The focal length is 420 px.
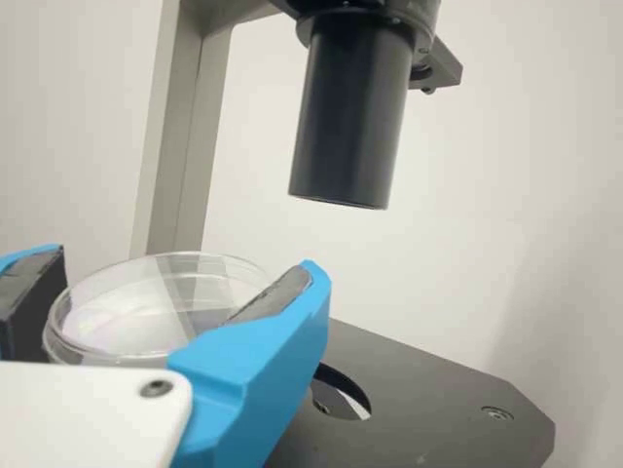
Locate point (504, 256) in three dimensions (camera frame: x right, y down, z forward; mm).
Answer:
(158, 19, 350)

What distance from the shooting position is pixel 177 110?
280 millimetres

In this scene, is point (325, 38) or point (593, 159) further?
point (593, 159)

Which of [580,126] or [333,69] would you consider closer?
[333,69]

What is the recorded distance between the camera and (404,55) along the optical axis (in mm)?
167

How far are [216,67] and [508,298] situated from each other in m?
0.29

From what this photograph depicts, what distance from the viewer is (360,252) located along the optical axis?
0.43 metres

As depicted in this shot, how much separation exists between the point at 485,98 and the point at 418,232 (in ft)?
0.41

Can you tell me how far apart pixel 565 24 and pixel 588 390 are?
0.27 meters

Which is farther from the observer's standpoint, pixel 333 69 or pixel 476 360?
pixel 476 360

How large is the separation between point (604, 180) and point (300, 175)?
0.25 m

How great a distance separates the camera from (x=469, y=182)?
0.36 m

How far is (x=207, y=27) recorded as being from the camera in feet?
0.92

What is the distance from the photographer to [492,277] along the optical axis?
0.36m

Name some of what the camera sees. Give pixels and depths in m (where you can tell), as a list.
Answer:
- clear round petri dish (147, 313)
- dark condenser tube (350, 106): 0.163 m

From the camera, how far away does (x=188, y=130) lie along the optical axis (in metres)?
0.29

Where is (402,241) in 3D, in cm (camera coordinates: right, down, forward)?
(8.6, 0.8, 40.1)

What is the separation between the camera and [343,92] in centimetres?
16.3
